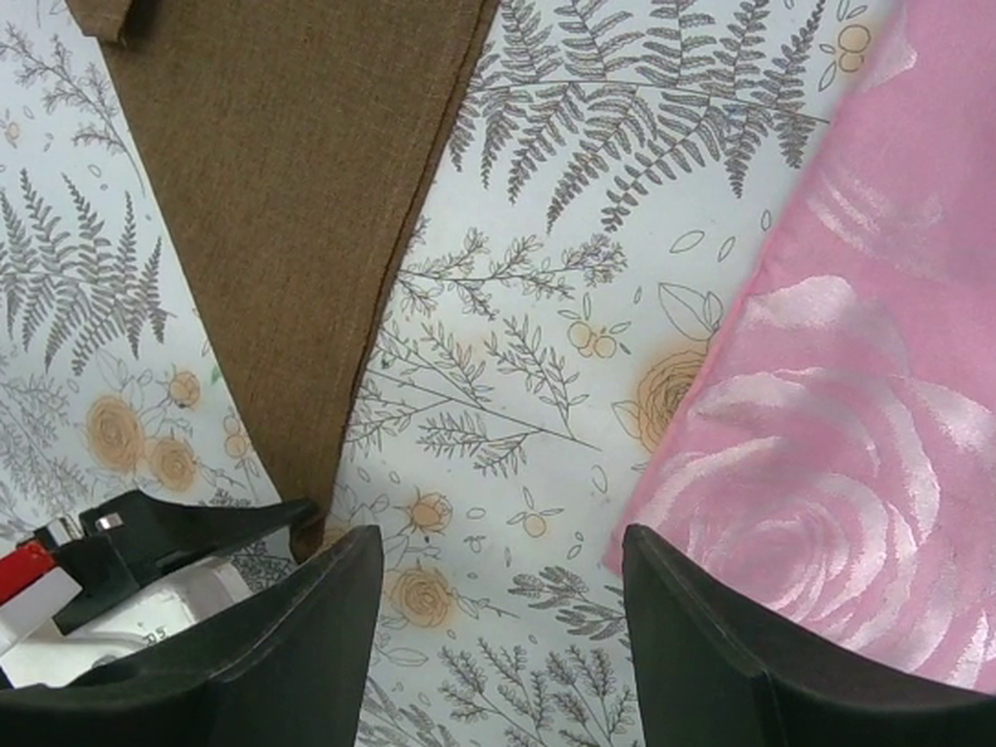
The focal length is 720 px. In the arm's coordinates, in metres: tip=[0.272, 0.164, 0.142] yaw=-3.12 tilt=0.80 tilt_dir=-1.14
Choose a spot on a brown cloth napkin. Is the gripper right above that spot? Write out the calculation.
Brown cloth napkin: at (292, 120)
Going straight down, the gripper lands at: (637, 451)
Offset right in the picture ≈ -0.144 m
Offset up in the picture ≈ 0.130 m
Picture right, in the arm's axes = (cos(yaw), sin(yaw)) = (cos(-3.12), sin(-3.12)) = (-1.000, -0.022)
Picture up, in the arm's axes = (-sin(yaw), cos(yaw)) = (0.022, -1.000)
Move = offset right × picture right + offset up × picture up = -0.144 × (-1.000, -0.022) + 0.130 × (0.022, -1.000) = (0.147, -0.127) m
New position = tip + move = (0.272, 0.164) + (0.147, -0.127) = (0.419, 0.037) m
Distance to move = √(0.147² + (-0.127)²) = 0.194 m
Lined up (within 0.02 m)? 0.194 ≥ 0.02, so no
